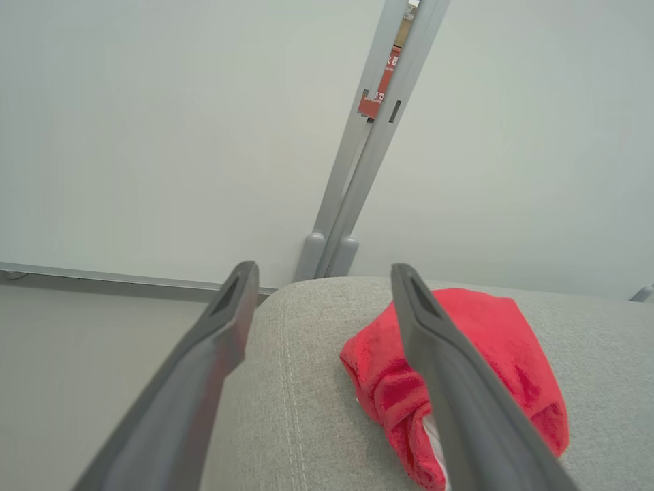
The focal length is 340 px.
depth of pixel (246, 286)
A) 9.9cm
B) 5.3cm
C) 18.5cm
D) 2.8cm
A) 9.9cm
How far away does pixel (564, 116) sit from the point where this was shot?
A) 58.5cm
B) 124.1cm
A) 58.5cm
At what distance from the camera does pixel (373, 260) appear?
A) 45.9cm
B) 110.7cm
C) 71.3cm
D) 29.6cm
C) 71.3cm
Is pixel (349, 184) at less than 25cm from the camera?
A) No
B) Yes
A) No
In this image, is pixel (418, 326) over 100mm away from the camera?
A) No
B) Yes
A) No
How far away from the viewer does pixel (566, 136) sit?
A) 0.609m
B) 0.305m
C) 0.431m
A) 0.609m
